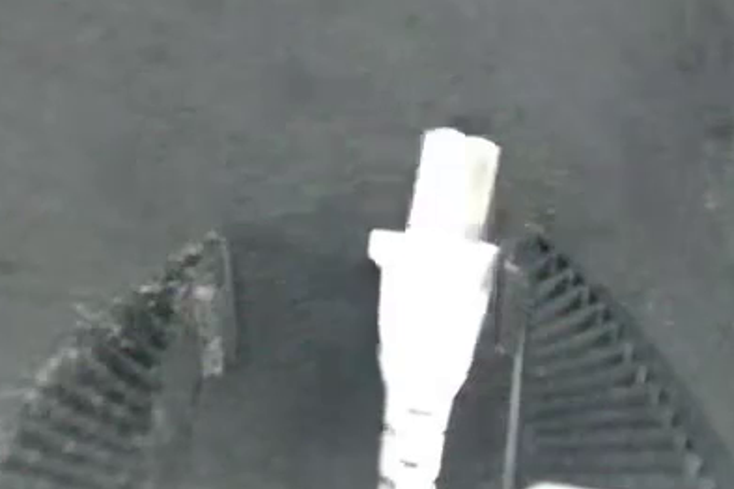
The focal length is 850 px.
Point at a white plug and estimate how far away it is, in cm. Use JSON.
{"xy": [437, 265], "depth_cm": 11.6}
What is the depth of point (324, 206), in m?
0.123
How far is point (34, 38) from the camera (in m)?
0.110
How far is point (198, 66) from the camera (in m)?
0.114
